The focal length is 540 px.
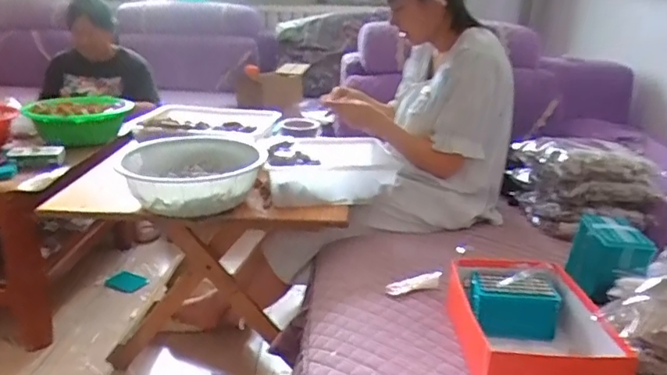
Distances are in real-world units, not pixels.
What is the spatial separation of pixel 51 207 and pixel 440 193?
93.4 cm

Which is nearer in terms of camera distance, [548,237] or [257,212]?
[257,212]

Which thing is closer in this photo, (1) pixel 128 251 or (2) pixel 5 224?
(2) pixel 5 224

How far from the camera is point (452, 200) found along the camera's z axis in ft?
4.561

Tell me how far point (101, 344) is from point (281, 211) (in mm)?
767

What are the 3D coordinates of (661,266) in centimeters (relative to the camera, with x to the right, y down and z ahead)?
(64.3, 15.4, 105.4)

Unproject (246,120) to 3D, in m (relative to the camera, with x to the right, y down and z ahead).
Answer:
(-0.259, -0.199, 1.603)

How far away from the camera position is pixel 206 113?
1644 millimetres

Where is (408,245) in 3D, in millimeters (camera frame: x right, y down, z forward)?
(184, 143, 1326)

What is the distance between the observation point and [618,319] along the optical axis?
2.541ft

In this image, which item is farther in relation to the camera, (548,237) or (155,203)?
(548,237)

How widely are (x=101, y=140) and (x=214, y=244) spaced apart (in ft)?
2.517

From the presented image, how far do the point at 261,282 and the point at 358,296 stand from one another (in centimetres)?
50.4

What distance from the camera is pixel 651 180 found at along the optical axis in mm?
1414

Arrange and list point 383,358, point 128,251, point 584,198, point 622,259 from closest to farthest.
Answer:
point 383,358, point 622,259, point 584,198, point 128,251

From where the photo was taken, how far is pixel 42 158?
4.832 ft

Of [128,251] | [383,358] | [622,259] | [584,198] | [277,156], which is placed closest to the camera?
[383,358]

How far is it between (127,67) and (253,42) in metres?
0.635

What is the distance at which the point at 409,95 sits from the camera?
1.350 meters

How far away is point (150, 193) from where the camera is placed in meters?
1.118

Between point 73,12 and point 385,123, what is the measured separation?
158.4 centimetres

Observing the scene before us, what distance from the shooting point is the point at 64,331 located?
5.204 ft

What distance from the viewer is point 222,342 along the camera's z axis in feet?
5.305
